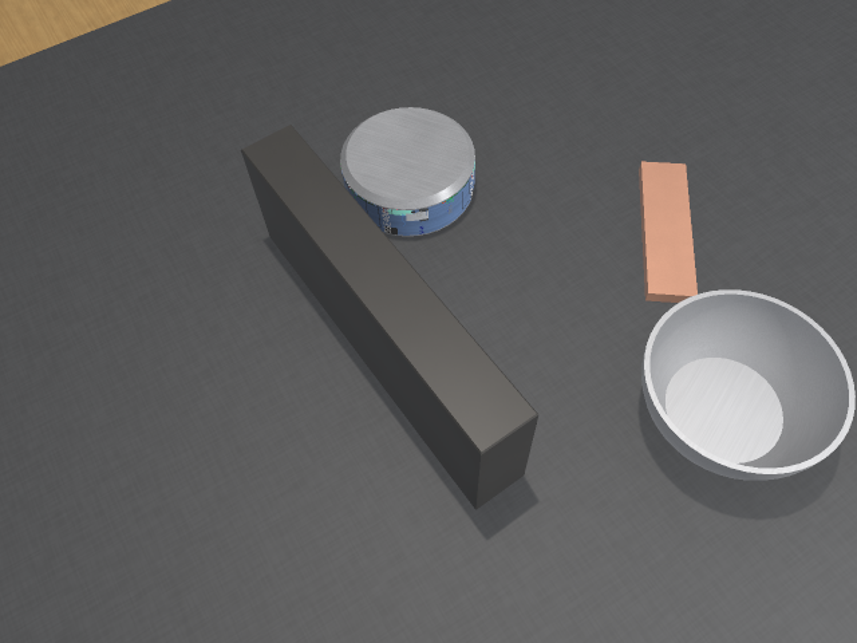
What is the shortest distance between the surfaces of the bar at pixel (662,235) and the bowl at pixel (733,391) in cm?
3 cm
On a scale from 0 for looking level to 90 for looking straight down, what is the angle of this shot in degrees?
60°
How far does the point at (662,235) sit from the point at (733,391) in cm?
11 cm
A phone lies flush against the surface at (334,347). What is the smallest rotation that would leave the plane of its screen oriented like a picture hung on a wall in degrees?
90°
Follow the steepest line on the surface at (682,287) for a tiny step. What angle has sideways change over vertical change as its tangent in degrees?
90°
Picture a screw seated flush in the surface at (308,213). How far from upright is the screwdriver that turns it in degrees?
0°
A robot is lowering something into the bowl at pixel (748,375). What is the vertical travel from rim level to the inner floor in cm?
4 cm
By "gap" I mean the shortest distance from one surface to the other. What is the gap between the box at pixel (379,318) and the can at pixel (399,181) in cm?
2 cm
